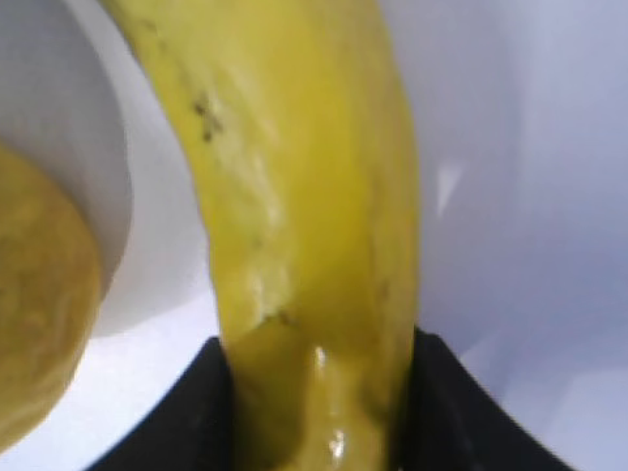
The nearer to the camera, of the surface at 465,121 and the surface at 273,214, is the surface at 273,214.
Comparing the surface at 577,287 and the surface at 247,84, the smaller distance from the camera belongs to the surface at 247,84.
The depth of the surface at 559,174 is 11.9 cm.
